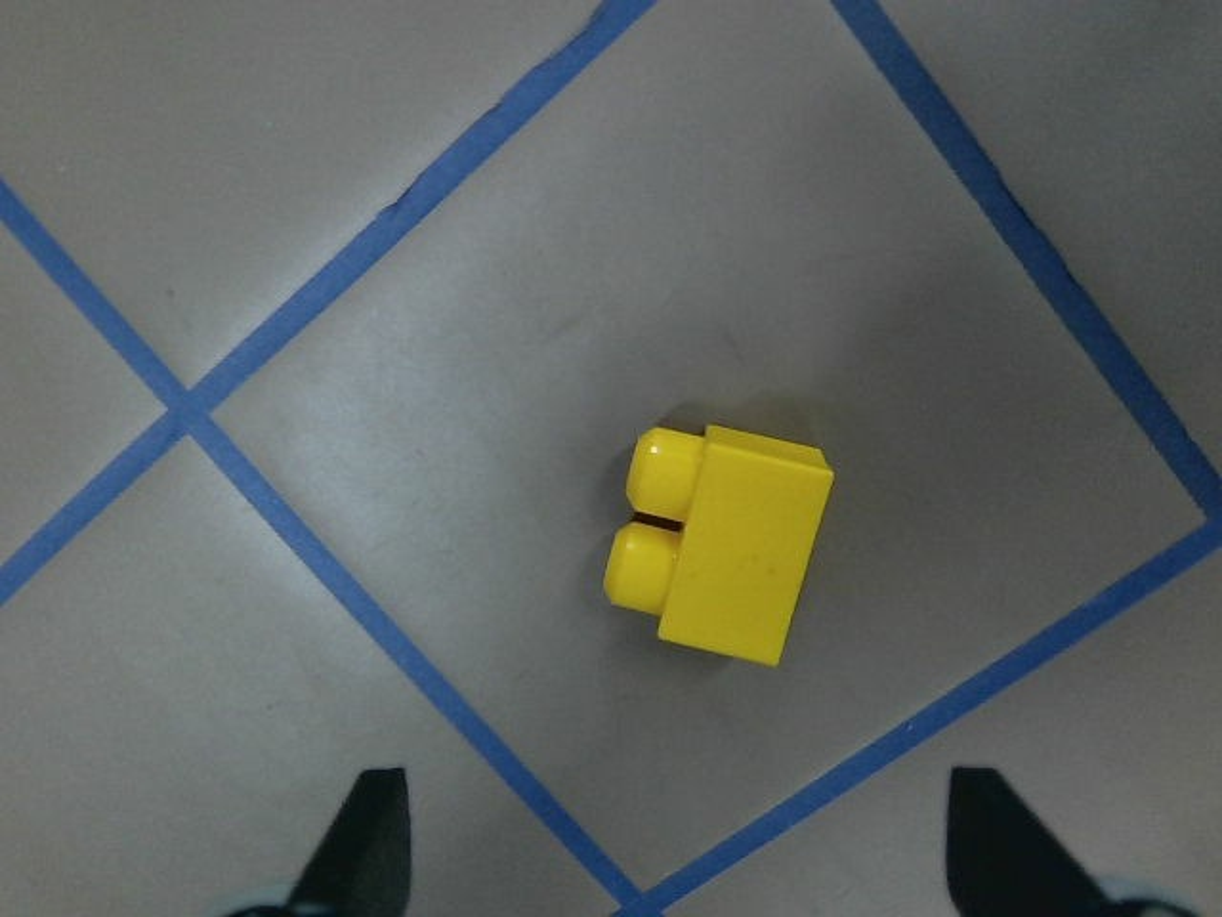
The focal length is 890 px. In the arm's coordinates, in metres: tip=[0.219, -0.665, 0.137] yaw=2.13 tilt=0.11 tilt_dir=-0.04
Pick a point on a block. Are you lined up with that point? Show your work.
Block: at (711, 558)
Spot straight below the gripper: (681, 583)
Error right in the picture ≈ 0.008 m
Error up in the picture ≈ 0.008 m
Picture right, in the arm's axes = (cos(yaw), sin(yaw)) = (cos(2.13), sin(2.13)) = (-0.531, 0.848)
Picture up, in the arm's axes = (-sin(yaw), cos(yaw)) = (-0.848, -0.531)
Move = error right × picture right + error up × picture up = 0.008 × (-0.531, 0.848) + 0.008 × (-0.848, -0.531) = (-0.011, 0.003) m
Goal = tip + move = (0.219, -0.665) + (-0.011, 0.003) = (0.208, -0.662) m
Length of the move = √((-0.011)² + 0.003²) = 0.011 m
Lined up (within 0.02 m)? 0.011 < 0.02, so yes
